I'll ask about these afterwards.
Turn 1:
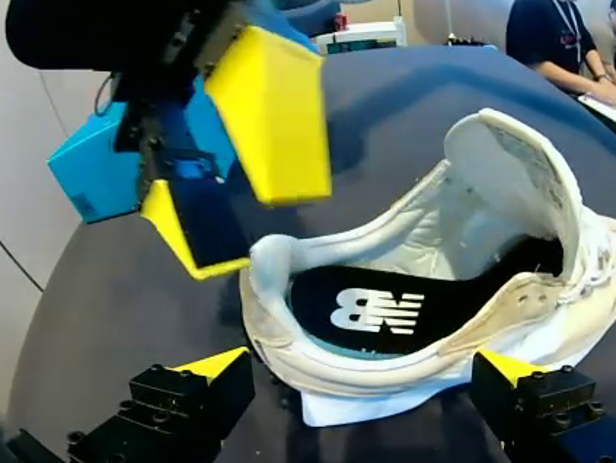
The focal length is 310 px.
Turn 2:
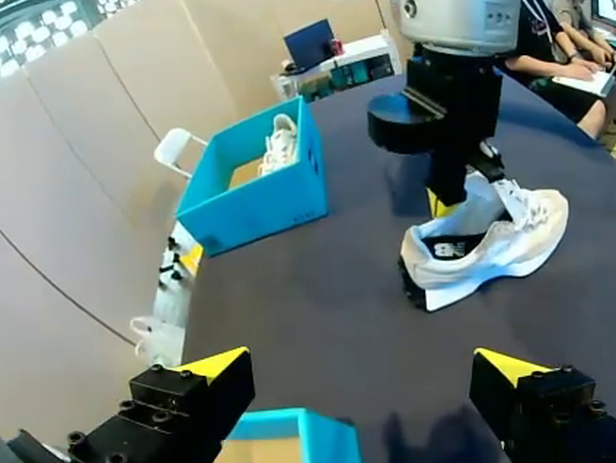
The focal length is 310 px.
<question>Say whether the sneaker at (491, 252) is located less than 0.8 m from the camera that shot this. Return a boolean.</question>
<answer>true</answer>
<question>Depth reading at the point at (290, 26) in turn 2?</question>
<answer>2.113 m</answer>
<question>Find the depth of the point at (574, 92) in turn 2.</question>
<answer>0.852 m</answer>
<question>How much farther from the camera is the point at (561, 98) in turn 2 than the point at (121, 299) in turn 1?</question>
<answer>0.618 m</answer>
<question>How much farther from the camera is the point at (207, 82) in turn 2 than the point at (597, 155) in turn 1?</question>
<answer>2.217 m</answer>
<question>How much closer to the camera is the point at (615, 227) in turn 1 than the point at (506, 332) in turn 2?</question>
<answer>0.193 m</answer>
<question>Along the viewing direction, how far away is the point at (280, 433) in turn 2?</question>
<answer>0.323 m</answer>
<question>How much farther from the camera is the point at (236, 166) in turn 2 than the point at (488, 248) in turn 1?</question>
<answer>0.793 m</answer>
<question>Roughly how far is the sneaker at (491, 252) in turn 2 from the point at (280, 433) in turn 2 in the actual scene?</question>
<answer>0.351 m</answer>
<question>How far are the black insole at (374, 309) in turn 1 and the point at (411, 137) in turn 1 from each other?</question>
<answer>0.308 m</answer>
